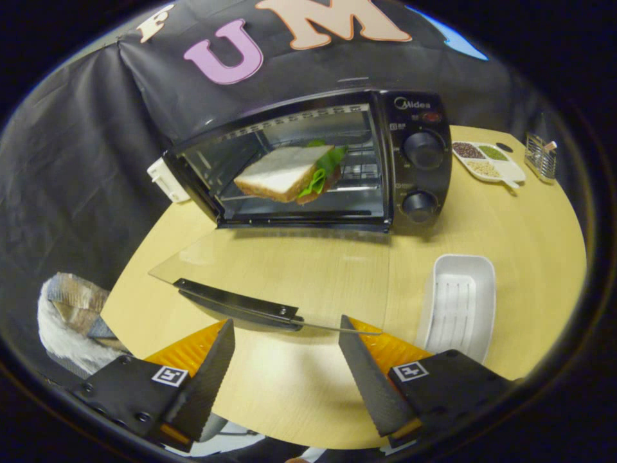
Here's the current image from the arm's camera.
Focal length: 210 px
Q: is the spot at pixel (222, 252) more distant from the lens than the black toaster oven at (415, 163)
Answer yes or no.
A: yes
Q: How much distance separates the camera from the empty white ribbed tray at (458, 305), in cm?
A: Depth: 17.2 cm.
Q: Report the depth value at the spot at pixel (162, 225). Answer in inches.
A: 19.1 in from the camera.
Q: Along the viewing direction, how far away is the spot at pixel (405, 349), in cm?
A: 8.9 cm.
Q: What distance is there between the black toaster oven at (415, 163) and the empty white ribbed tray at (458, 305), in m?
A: roughly 0.171 m
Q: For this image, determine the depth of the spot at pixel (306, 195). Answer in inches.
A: I'd say 8.8 in.
